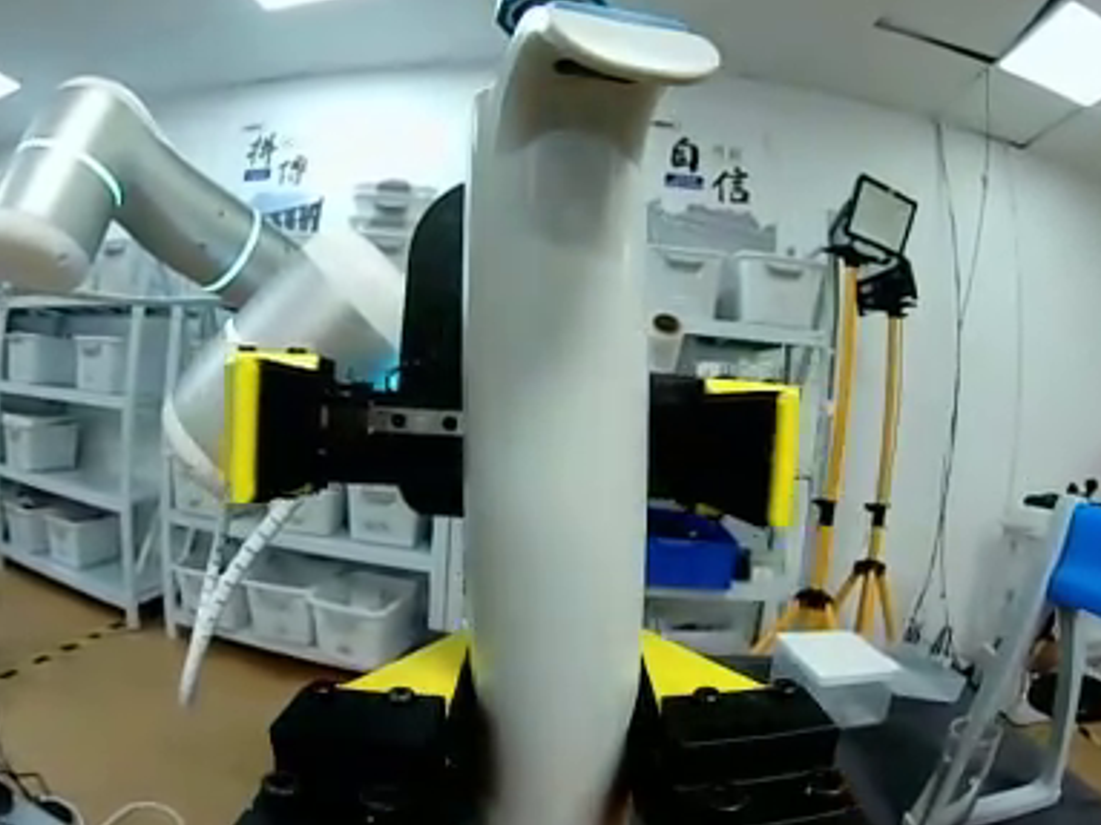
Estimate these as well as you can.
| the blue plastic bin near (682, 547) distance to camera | 70.6 inches |
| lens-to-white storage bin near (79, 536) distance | 83.4 inches |
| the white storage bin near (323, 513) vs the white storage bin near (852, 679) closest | the white storage bin near (852, 679) |
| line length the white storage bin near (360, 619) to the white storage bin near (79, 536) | 62.8 inches |
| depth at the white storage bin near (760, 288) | 72.5 inches |
